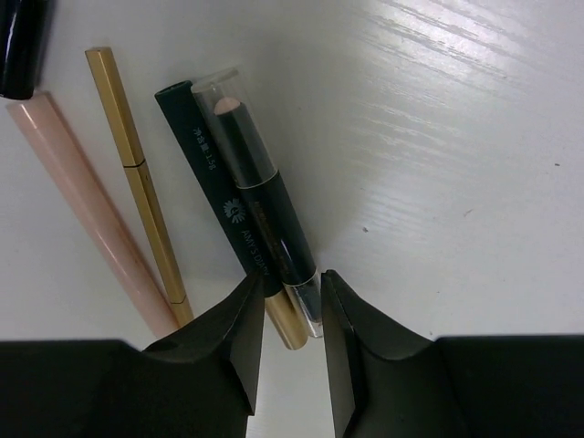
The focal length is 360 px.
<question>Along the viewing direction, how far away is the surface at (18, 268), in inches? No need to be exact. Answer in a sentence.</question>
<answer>I'd say 7 inches.</answer>
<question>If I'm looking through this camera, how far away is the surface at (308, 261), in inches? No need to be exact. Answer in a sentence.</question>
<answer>The camera is 6 inches from the surface at (308, 261).</answer>
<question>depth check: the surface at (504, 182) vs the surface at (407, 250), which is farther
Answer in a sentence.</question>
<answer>It's the surface at (407, 250).</answer>
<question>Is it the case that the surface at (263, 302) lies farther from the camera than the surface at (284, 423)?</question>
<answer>no</answer>
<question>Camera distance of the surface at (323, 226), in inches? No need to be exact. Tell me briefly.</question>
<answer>About 6 inches.</answer>
